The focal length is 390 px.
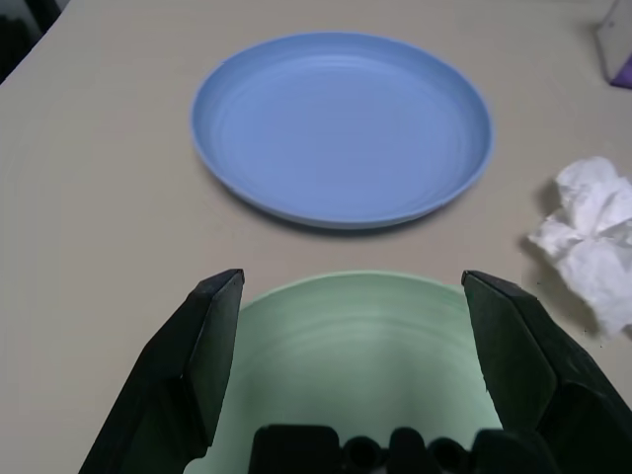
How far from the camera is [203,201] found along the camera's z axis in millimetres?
228

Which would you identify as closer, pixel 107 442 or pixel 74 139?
pixel 107 442

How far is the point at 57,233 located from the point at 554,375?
23.8cm

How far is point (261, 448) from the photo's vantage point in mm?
61

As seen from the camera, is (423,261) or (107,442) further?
(423,261)

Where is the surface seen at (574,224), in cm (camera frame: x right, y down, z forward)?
(13.6, -0.8, 20.4)

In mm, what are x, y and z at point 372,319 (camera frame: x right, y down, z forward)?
(26, 39, 189)

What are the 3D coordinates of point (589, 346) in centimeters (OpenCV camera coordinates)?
(13.0, 5.1, 18.5)

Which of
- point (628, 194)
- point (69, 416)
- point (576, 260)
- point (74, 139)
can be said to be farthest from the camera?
point (74, 139)

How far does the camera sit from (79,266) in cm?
20.0

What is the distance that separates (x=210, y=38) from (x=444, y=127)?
0.726 ft

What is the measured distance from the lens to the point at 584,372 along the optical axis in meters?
0.073

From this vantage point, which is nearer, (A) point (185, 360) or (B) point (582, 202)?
(A) point (185, 360)

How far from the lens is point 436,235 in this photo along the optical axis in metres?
0.220

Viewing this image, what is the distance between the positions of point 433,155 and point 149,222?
0.178 metres

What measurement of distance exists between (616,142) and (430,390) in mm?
236

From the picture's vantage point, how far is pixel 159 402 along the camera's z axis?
7.2 centimetres

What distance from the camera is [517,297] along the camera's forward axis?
95mm

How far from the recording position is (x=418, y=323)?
0.618 feet

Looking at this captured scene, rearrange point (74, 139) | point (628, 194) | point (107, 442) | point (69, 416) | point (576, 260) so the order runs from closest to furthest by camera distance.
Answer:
point (107, 442)
point (69, 416)
point (576, 260)
point (628, 194)
point (74, 139)

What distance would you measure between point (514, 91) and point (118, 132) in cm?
30.0

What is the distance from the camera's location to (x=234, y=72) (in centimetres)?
27.5

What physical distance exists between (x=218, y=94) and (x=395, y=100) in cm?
12.5
